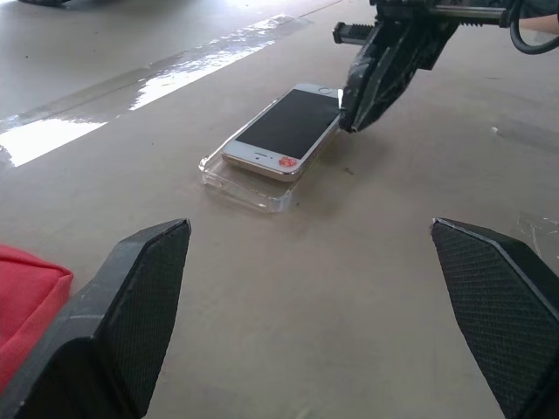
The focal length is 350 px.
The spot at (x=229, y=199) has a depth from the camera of 20 cm.
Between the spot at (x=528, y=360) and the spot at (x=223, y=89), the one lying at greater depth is the spot at (x=223, y=89).
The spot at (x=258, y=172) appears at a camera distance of 22 cm.
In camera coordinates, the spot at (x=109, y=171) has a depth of 21 cm.
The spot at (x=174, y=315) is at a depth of 9 cm.
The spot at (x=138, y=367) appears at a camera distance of 7 cm.
